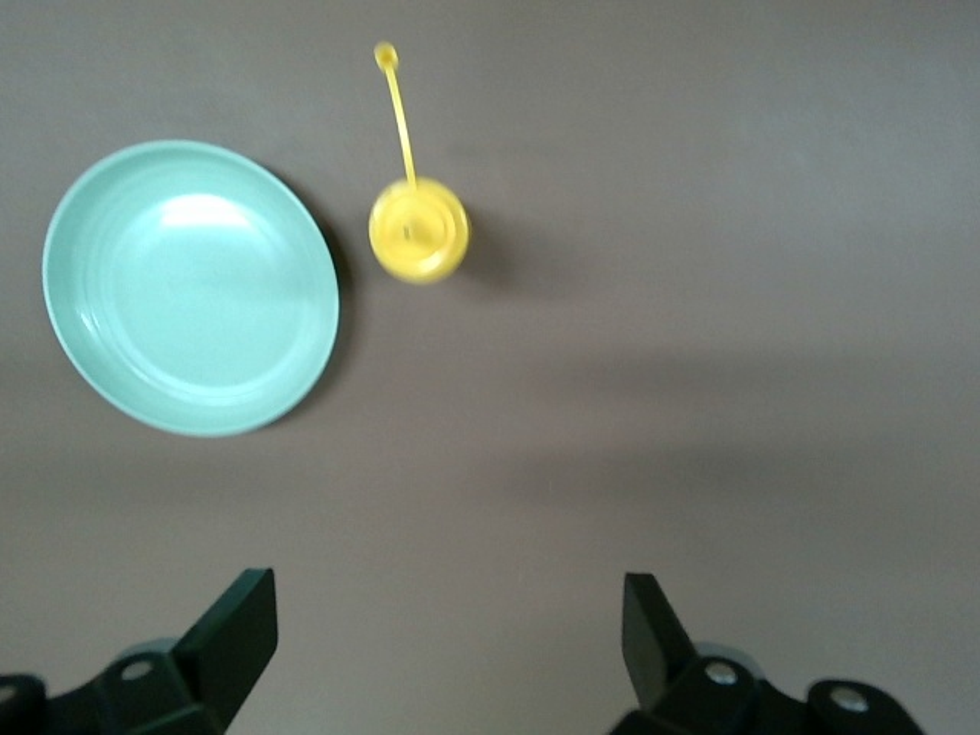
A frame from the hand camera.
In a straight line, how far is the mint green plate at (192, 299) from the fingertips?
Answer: 34.8 cm
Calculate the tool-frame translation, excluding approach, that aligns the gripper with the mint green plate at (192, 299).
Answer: left by 20.2 cm, up by 8.0 cm
